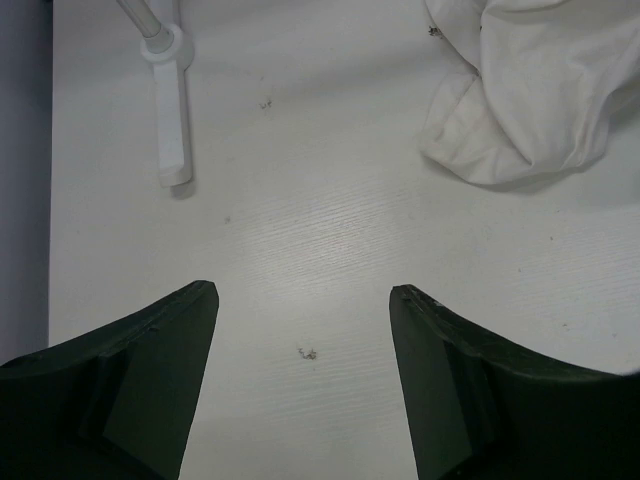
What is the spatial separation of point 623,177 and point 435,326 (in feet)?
1.134

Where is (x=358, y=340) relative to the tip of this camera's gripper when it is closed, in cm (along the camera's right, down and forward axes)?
(4.4, 6.8, 20.2)

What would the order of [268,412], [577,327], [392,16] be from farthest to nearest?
1. [392,16]
2. [268,412]
3. [577,327]

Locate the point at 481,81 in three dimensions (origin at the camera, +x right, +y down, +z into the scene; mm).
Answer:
(160, -159, 374)

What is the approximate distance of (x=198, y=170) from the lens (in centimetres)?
43.7

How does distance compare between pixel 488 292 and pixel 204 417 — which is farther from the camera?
pixel 204 417

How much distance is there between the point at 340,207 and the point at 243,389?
197 mm

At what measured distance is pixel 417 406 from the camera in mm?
110

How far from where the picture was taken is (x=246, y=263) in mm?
396

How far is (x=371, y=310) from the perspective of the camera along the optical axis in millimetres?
356

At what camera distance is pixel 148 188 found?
1.465ft

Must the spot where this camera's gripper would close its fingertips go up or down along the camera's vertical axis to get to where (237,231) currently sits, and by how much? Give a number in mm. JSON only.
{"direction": "up", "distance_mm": 32}

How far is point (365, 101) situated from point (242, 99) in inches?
5.61

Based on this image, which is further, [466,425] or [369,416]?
[369,416]

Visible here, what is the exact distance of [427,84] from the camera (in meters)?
0.399

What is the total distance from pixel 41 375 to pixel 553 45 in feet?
1.407

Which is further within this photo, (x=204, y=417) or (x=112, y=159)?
(x=112, y=159)

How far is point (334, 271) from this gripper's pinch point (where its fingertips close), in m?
0.225

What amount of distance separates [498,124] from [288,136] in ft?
0.680

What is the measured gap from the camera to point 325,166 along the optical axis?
402 mm

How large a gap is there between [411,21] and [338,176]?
192mm

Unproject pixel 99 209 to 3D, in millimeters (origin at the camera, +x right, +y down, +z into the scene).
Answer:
(-254, -43, 455)

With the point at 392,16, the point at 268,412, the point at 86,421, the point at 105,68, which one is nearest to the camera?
the point at 86,421

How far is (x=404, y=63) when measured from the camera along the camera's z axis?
41.1 centimetres

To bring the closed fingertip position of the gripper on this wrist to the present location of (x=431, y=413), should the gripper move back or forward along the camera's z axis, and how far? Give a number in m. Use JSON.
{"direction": "back", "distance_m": 0.053}

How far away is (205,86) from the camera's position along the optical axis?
46.4 cm

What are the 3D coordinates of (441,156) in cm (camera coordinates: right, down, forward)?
(11.4, -8.2, 35.6)
